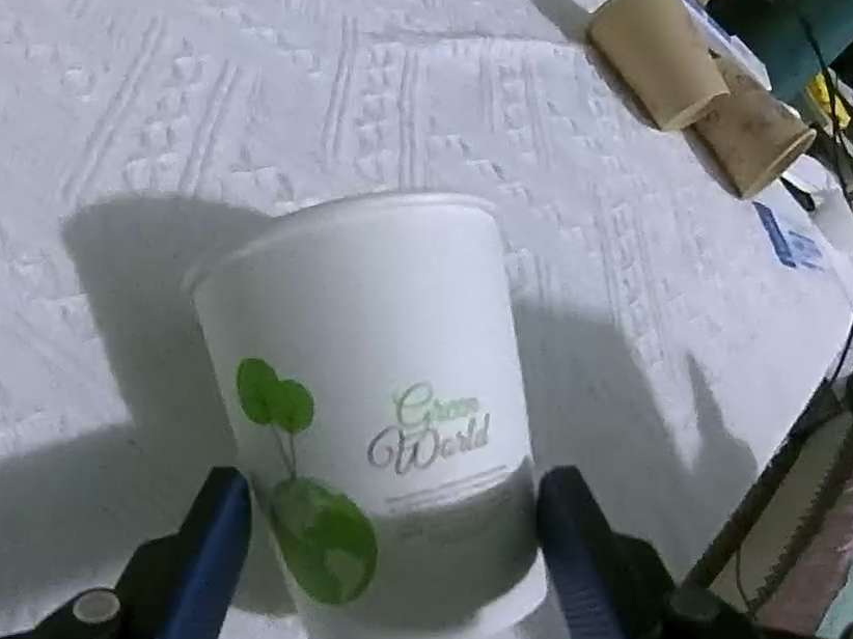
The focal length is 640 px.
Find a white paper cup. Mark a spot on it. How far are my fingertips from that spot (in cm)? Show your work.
Where the fingertips would meet: pixel (389, 481), depth ≈ 13.1 cm
White paper cup: pixel (366, 376), depth ≈ 10.0 cm
Ahead = object depth − fingertip depth = 10.0 − 13.1 = -3.1 cm
Right of the fingertips ≈ -0.4 cm
Down from the fingertips ≈ -2.5 cm
Distance = √(ahead² + right² + down²) = √((-3.1)² + (-0.4)² + (-2.5)²) = 4.0 cm
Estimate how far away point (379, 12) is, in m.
0.28
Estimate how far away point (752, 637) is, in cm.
6.2
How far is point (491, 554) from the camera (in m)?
0.10
